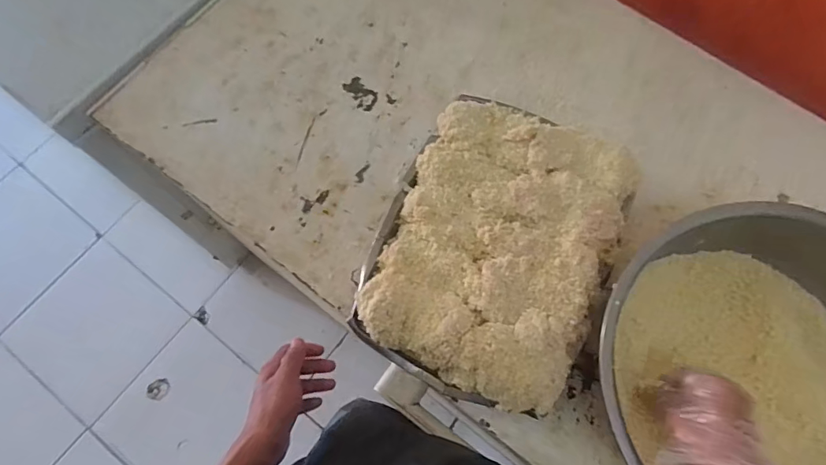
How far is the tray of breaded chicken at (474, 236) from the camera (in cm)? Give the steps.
Endpoints: (549, 119), (441, 392)
Actual span ≈ 37.7 cm
Span in the image = √((549 − 441)² + (392 − 119)²) = 294 px
Focal length ≈ 480 px
Depth = focal length × actual span / span in the image = 480 × 37.7 / 294 = 61.6 cm
